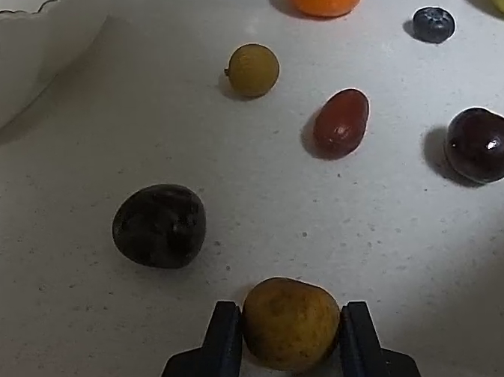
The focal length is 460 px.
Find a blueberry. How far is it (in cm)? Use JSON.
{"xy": [432, 24], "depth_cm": 21.2}
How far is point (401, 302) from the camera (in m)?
0.134
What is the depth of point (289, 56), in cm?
21.3
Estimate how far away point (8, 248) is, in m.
0.149
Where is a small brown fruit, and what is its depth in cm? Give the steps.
Location: (254, 69)
Opposite edges: (242, 98), (263, 45)
Size in pixels = √((263 − 242)² + (98 − 45)²) = 57 px
Actual size ≈ 2.4 cm
Depth = focal length × actual size ÷ size in pixels = 460 × 2.4 ÷ 57 = 19.4 cm
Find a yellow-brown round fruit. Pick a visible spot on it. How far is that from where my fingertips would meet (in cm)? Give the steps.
Where the fingertips would meet: pixel (288, 317), depth ≈ 13.1 cm
Yellow-brown round fruit: pixel (290, 326), depth ≈ 10.9 cm
Forward = object depth − fingertip depth = 10.9 − 13.1 = -2.2 cm
Right of the fingertips ≈ 0.1 cm
Down from the fingertips ≈ -0.4 cm
Straight-line distance = √(forward² + right² + down²) = √((-2.2)² + 0.1² + (-0.4)²) = 2.2 cm
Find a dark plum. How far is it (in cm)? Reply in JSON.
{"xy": [482, 145], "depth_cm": 14.9}
